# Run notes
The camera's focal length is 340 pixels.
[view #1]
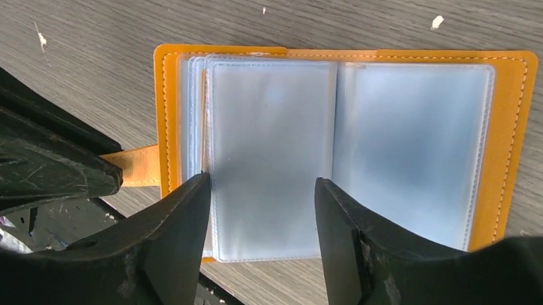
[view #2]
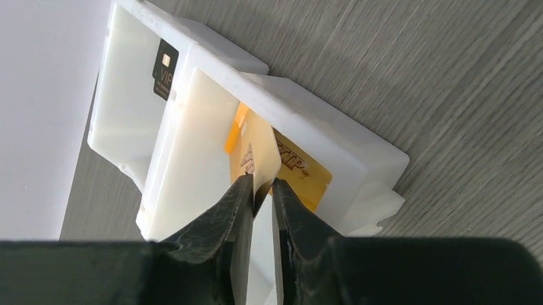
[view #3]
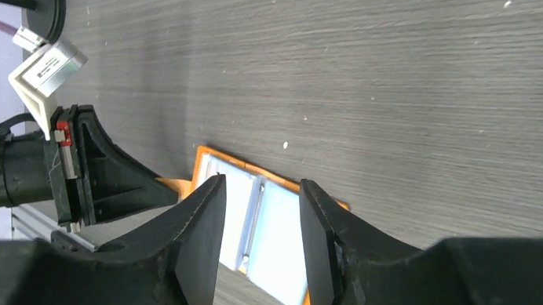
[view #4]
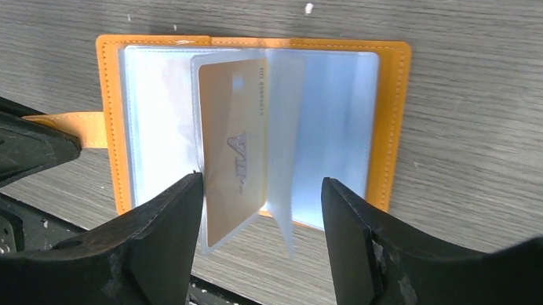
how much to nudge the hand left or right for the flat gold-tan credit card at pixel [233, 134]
1.2 cm to the left.
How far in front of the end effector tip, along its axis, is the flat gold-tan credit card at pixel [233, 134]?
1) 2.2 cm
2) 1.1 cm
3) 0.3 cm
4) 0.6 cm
1)
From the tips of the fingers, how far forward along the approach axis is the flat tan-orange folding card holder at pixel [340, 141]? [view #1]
1.6 cm.
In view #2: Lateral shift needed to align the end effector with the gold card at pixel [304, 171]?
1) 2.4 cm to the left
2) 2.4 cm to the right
2)
